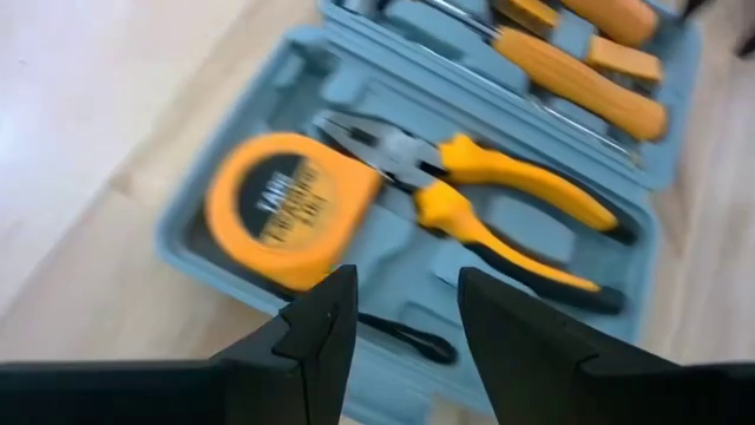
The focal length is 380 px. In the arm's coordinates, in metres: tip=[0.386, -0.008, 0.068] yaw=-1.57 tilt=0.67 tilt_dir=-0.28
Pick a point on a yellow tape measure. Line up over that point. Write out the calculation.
Yellow tape measure: at (283, 207)
Going straight down, the gripper lands at: (376, 298)
Offset right in the picture ≈ -0.040 m
Offset up in the picture ≈ 0.032 m
Picture right, in the arm's axes = (cos(yaw), sin(yaw)) = (cos(-1.57), sin(-1.57)) = (0.001, -1.000)
Picture up, in the arm's axes = (-sin(yaw), cos(yaw)) = (1.000, 0.001)
Move = offset right × picture right + offset up × picture up = -0.040 × (0.001, -1.000) + 0.032 × (1.000, 0.001) = (0.032, 0.040) m
Goal = tip + move = (0.386, -0.008) + (0.032, 0.040) = (0.418, 0.032) m
Length of the move = √(0.032² + 0.040²) = 0.051 m
Lined up before moving (within 0.02 m)? 0.051 ≥ 0.02, so no
